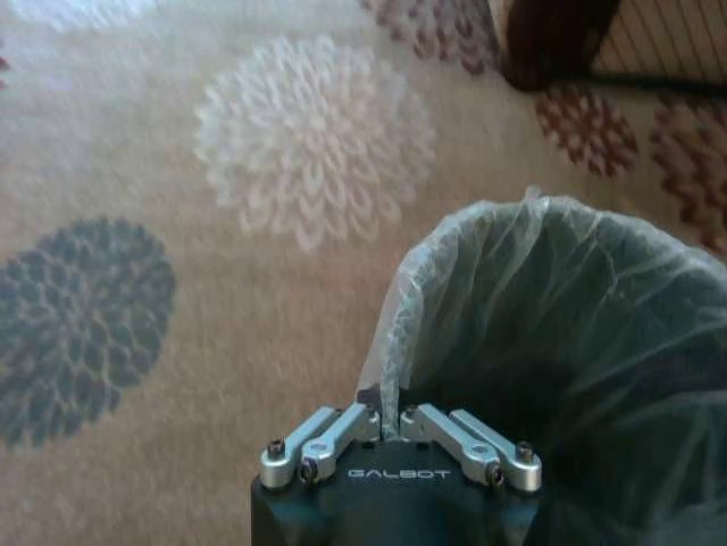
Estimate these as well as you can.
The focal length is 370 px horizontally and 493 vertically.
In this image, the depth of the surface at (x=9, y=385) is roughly 47.1 cm.
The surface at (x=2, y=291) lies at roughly 51.2 cm from the camera.
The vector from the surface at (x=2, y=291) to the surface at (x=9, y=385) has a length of 11.0 cm.
